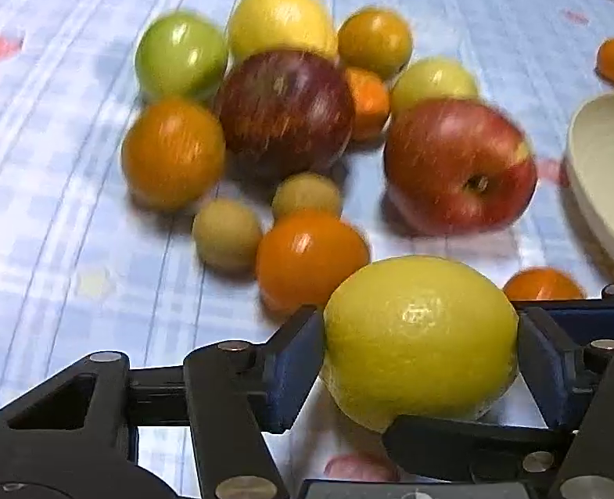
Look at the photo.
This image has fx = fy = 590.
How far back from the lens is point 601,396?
About 8.0 cm.

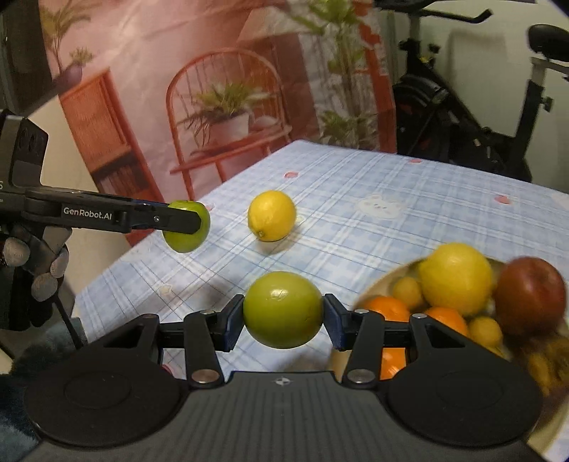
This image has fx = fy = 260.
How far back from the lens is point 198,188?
About 90.5 cm.

